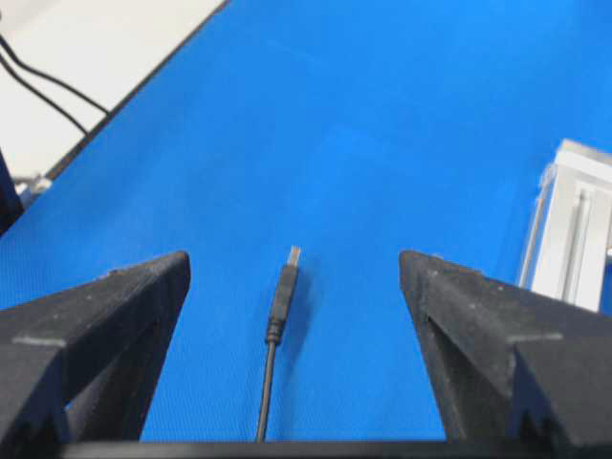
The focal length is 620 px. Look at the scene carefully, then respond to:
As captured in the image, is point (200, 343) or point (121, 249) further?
point (121, 249)

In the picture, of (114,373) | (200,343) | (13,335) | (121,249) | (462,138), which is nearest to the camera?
(13,335)

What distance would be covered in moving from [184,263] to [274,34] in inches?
11.45

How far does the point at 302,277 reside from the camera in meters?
0.288

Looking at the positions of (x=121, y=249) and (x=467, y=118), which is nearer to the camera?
(x=121, y=249)

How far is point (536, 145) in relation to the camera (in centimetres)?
36.4

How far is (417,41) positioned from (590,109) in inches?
4.68

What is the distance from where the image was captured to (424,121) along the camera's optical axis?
366 mm

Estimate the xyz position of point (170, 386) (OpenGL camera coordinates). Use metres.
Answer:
(-0.053, -0.059, -0.248)

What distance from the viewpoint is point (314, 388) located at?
0.835ft

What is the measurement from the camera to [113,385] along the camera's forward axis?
0.116 m

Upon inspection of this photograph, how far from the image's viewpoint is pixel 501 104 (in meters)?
0.385

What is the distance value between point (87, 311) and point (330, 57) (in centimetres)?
32.7

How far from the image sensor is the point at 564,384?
0.074 meters

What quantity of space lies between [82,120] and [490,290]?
290mm

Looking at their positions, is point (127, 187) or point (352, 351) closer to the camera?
point (352, 351)

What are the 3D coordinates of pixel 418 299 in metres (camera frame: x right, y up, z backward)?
(0.026, -0.014, -0.137)

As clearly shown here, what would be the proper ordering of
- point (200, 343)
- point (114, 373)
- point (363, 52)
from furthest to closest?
1. point (363, 52)
2. point (200, 343)
3. point (114, 373)

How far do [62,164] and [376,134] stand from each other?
0.170 metres

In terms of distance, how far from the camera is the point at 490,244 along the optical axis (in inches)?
12.34

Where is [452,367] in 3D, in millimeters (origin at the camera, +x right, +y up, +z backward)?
(30, -26, -124)

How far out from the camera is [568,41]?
43.7 centimetres

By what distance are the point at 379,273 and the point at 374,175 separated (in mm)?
64
